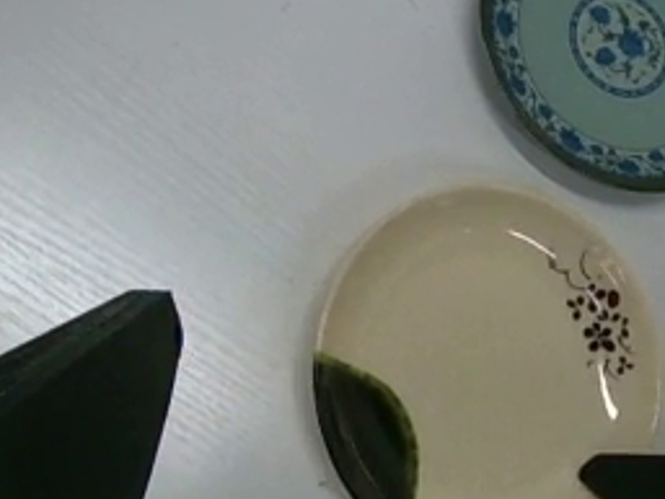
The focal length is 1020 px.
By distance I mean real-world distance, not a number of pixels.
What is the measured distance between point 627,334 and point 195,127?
0.655 feet

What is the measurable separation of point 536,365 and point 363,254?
87 millimetres

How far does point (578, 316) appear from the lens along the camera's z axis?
0.43 metres

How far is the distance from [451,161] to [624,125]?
0.09 m

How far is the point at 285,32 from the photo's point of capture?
425 millimetres

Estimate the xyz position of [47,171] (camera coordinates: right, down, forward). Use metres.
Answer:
(-0.104, -0.029, 0.395)

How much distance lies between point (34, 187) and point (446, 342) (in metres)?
0.17

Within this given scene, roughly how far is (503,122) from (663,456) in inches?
6.16

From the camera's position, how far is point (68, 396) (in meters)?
0.12

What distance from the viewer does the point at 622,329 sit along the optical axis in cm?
42.7

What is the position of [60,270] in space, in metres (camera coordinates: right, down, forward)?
(-0.097, 0.007, 0.389)

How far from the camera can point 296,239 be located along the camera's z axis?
1.344 feet

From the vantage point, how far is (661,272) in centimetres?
44.2

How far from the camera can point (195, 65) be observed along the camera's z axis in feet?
1.36

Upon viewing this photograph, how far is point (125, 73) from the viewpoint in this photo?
0.41 meters

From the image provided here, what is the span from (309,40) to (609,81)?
13.8 centimetres

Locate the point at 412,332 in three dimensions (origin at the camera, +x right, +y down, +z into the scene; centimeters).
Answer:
(3.3, 3.3, 41.2)

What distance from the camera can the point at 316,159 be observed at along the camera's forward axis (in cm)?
41.8
